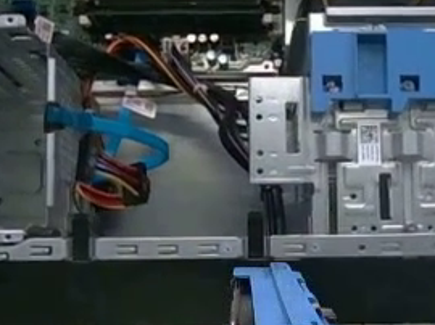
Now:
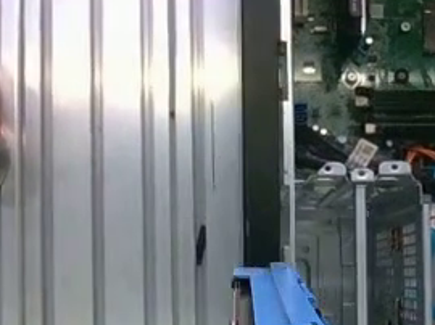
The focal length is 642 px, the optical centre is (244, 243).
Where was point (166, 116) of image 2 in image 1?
out of view
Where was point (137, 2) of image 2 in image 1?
out of view
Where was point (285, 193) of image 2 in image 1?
out of view
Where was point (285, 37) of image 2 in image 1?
out of view
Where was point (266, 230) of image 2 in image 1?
out of view
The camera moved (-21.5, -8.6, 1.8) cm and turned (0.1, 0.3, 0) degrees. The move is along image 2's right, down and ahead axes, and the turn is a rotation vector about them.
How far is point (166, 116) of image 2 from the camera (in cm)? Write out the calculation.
Match in image 1: out of view, so can't triangulate
Depth by eye ≈ 50.5 cm
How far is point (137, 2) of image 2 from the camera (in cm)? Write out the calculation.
Match in image 1: out of view, so can't triangulate
Depth by eye ≈ 50.8 cm
